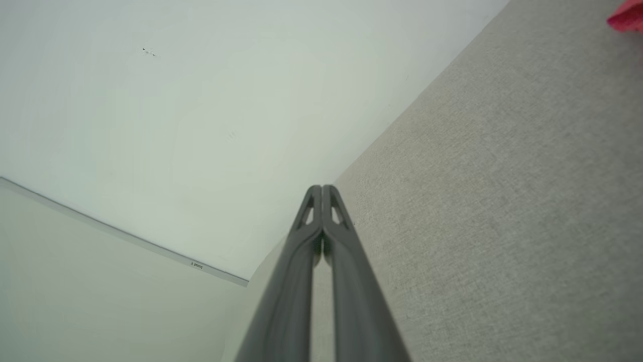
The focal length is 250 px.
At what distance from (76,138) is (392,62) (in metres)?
0.903

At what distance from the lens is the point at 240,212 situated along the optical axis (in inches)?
33.50

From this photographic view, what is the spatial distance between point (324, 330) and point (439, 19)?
57.9 centimetres

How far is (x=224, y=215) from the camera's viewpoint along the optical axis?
870 millimetres

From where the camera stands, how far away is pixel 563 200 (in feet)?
0.492

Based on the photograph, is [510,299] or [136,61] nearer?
[510,299]

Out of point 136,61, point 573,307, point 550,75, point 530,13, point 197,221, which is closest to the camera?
point 573,307

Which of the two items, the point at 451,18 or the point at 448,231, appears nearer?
the point at 448,231

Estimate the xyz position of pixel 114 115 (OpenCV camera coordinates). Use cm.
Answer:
(-56.4, -16.9, 65.3)

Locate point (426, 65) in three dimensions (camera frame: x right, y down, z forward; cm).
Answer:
(22.9, -24.4, 52.5)

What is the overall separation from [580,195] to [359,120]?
1.634 feet

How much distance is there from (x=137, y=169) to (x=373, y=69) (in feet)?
2.586

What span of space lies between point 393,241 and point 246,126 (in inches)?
20.65

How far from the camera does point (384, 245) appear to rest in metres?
0.269

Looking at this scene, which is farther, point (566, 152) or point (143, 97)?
point (143, 97)

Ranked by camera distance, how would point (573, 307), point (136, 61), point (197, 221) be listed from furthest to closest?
point (197, 221), point (136, 61), point (573, 307)

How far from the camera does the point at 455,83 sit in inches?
12.38

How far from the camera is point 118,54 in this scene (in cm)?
57.1

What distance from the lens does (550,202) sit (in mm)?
156

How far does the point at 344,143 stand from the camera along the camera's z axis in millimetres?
654

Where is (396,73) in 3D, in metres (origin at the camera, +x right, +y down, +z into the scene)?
(0.170, -0.232, 0.543)

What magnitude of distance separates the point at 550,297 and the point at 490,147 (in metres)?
0.128

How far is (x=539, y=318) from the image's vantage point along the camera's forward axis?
0.440 ft
